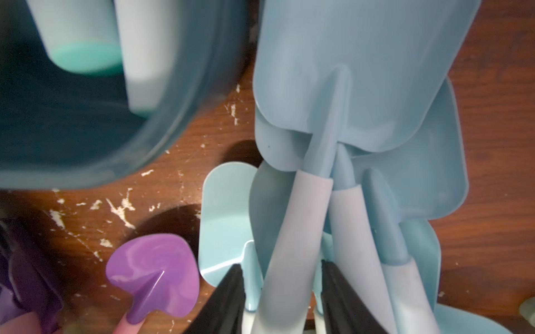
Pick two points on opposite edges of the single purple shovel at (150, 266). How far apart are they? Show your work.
Real size ≈ 6.5 cm
Opposite edges: (143, 236), (161, 311)
Size in the image = √((161 − 143)² + (311 − 236)²) = 77 px
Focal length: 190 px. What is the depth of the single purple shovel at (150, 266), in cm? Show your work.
Depth = focal length × real size ÷ size in the image = 190 × 6.5 ÷ 77 = 16.0 cm
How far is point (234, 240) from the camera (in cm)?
13.7
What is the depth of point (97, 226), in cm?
15.3
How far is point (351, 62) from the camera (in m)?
0.093
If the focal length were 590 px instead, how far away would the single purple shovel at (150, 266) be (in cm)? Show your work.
Depth = focal length × real size ÷ size in the image = 590 × 6.5 ÷ 77 = 49.8 cm
